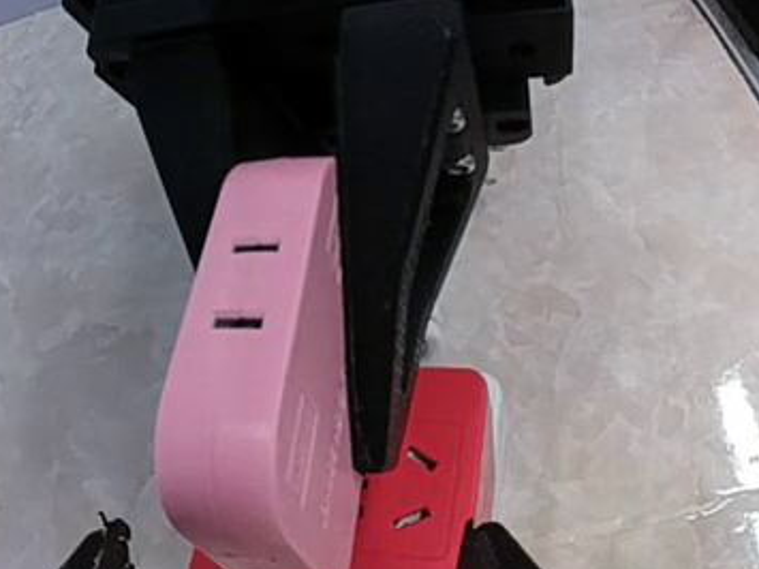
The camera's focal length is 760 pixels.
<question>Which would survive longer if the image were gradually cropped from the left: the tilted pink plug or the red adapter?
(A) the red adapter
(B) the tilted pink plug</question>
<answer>(A)</answer>
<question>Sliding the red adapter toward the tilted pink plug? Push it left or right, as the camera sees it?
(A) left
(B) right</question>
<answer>(A)</answer>
